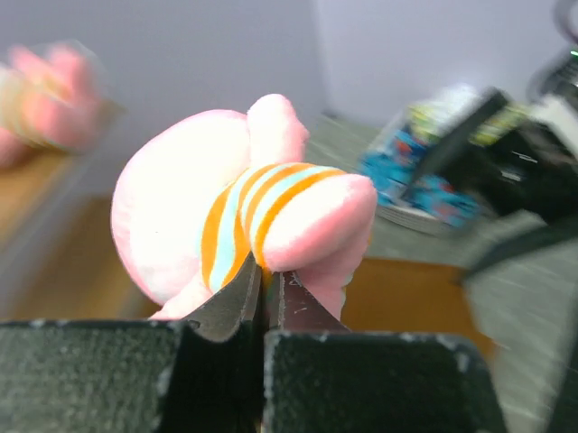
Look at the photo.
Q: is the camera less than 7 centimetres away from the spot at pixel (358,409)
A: Yes.
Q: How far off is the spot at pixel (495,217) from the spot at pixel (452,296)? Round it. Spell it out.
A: Twenty-three centimetres.
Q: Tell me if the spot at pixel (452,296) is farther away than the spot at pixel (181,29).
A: No.
